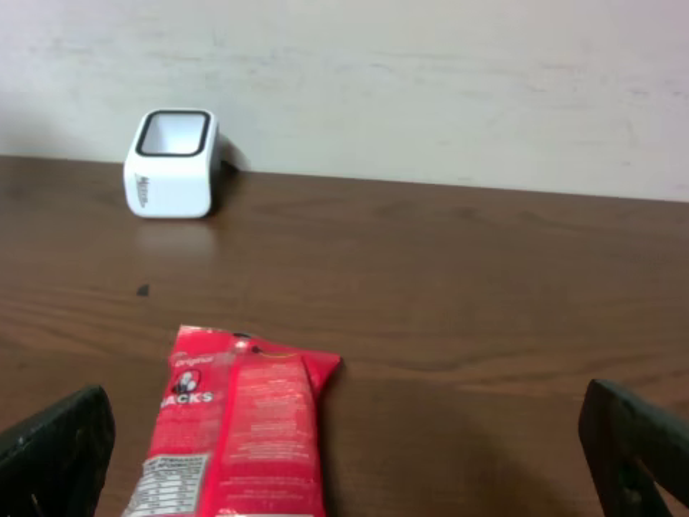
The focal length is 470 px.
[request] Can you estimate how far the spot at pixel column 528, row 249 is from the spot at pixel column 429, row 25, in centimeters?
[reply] 26.9 cm
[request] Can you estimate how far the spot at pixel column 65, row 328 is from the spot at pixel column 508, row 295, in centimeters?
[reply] 36.0 cm
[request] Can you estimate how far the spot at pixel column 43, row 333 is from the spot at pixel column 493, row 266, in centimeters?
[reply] 38.5 cm
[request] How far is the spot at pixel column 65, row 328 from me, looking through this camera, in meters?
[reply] 0.345 m
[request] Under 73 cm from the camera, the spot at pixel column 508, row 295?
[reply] yes
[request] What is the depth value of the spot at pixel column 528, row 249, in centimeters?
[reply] 48.1 cm
